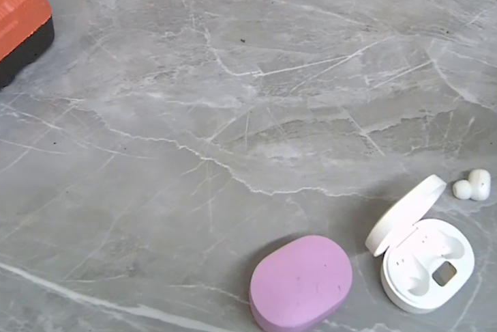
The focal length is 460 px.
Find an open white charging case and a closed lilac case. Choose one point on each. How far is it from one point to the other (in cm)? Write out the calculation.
Open white charging case: pixel (430, 267), depth ~ 26.5 cm
Closed lilac case: pixel (300, 293), depth ~ 24.5 cm
Offset across the image ~ 7.7 cm
Depth offset = 26.5 - 24.5 = 2.0 cm
Distance = sqrt(offset across the image**2 + depth offset**2) = sqrt(7.7**2 + 2.0**2) = 8.0 cm
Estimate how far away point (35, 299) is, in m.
0.26
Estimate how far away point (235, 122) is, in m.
0.34
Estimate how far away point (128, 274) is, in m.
0.27
